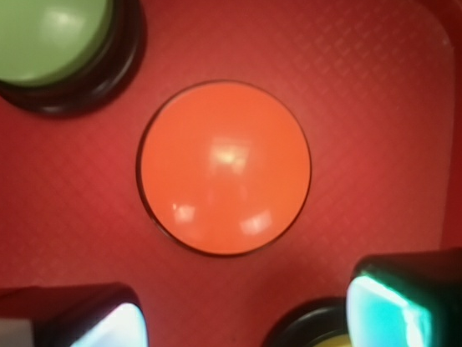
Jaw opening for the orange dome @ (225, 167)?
Roughly 74 mm.

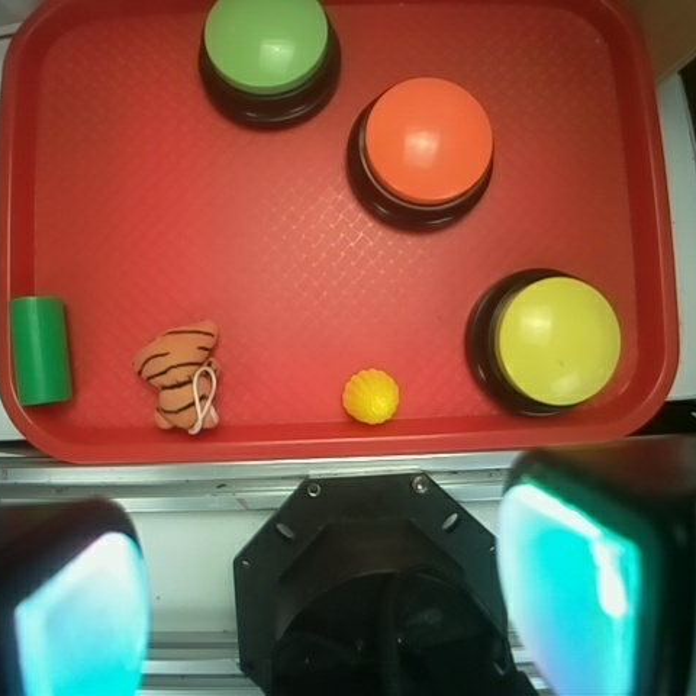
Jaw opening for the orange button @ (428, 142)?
Roughly 73 mm.

